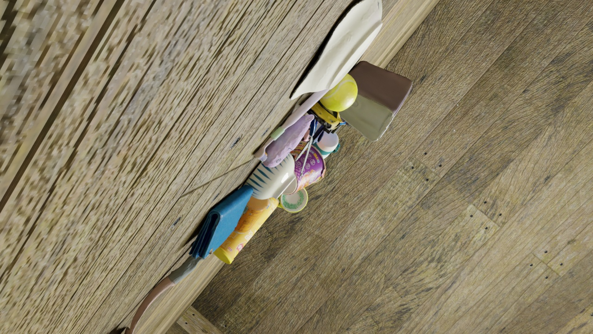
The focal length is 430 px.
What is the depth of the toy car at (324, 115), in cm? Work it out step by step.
Edge pixels: (311, 107), (339, 127)
Actual span ≈ 6.1 cm
Span in the image = sqrt((339 - 311)^2 + (127 - 107)^2) = 34 px
Distance = focal length * actual span / span in the image = 430 * 6.1 / 34 = 77.1 cm
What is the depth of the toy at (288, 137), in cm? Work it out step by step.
Edge pixels: (263, 165), (313, 115)
Actual span ≈ 11.5 cm
Span in the image = sqrt((313 - 263)^2 + (165 - 115)^2) = 71 px
Distance = focal length * actual span / span in the image = 430 * 11.5 / 71 = 69.6 cm
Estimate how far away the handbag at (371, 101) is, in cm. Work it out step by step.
Edge pixels: (401, 75), (364, 136)
Actual span ≈ 15.7 cm
Span in the image = sqrt((401 - 364)^2 + (136 - 75)^2) = 71 px
Distance = focal length * actual span / span in the image = 430 * 15.7 / 71 = 95.1 cm
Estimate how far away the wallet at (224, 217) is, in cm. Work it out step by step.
Edge pixels: (240, 187), (204, 258)
Actual span ≈ 13.8 cm
Span in the image = sqrt((240 - 204)^2 + (258 - 187)^2) = 80 px
Distance = focal length * actual span / span in the image = 430 * 13.8 / 80 = 74.2 cm
